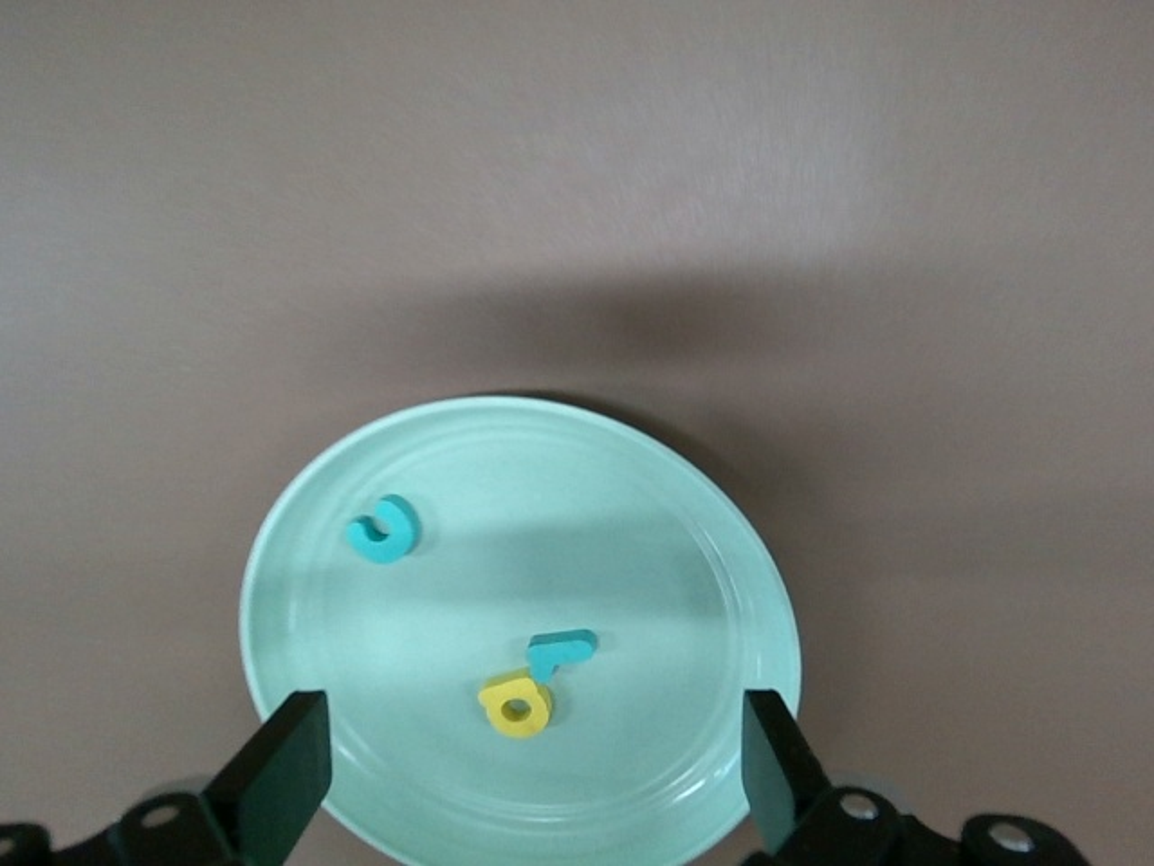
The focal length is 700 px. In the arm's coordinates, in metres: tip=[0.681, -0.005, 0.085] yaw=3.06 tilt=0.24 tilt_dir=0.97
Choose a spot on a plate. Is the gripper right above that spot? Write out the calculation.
Plate: at (563, 522)
Spot straight below the gripper: (583, 544)
Gap right in the picture ≈ -0.007 m
Gap up in the picture ≈ 0.007 m
Picture right, in the arm's axes = (cos(yaw), sin(yaw)) = (cos(3.06), sin(3.06)) = (-0.997, 0.082)
Picture up, in the arm's axes = (-sin(yaw), cos(yaw)) = (-0.082, -0.997)
Move = gap right * picture right + gap up * picture up = -0.007 * (-0.997, 0.082) + 0.007 * (-0.082, -0.997) = (0.006, -0.008) m
Goal = tip + move = (0.681, -0.005) + (0.006, -0.008) = (0.687, -0.013) m
Length of the move = sqrt(0.006^2 + (-0.008)^2) = 0.010 m
Lined up (within 0.02 m)? 0.010 < 0.02, so yes
